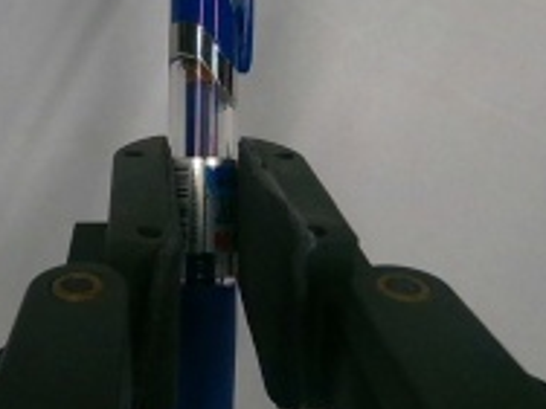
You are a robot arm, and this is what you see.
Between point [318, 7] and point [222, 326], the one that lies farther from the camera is point [318, 7].
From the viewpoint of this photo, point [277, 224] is 9 centimetres away.
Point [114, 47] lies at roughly 15 centimetres from the camera.
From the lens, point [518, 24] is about 17 centimetres away.
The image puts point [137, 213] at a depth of 8 centimetres.
